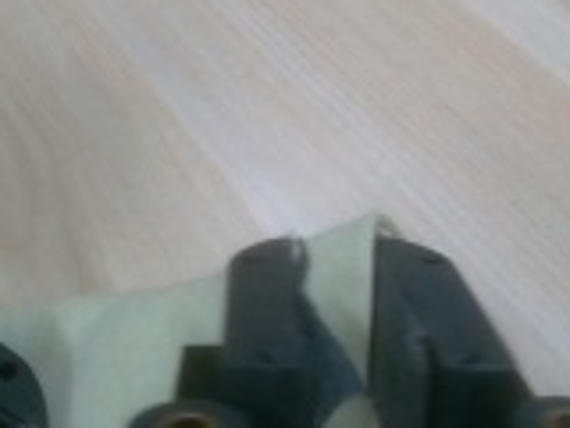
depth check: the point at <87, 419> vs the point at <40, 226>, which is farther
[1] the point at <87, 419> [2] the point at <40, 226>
2
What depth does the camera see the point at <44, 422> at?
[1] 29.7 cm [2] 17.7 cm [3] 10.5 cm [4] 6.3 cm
3
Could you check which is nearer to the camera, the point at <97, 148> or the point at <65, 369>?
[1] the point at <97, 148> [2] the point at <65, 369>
2
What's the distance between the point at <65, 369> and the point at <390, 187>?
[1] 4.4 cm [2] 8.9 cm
2
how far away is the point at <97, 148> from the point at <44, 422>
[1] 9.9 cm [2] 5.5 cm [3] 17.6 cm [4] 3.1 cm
1
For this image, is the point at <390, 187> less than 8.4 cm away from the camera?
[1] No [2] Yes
1
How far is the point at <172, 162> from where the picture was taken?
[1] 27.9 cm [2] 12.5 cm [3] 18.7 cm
3
